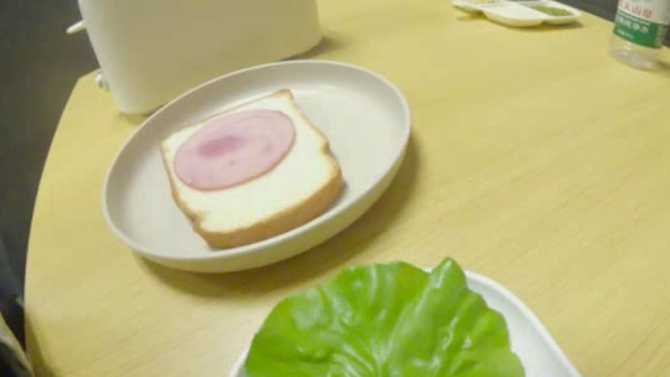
[request] Give the 3D distance separating the point at (391, 226) and the point at (80, 191).
[reply] 28.1 centimeters
[request] What's the range from the camera to the point at (391, 226)?
[reply] 22.6 centimeters
[request] i need the depth for the point at (411, 215)
[reply] 23.0 centimeters
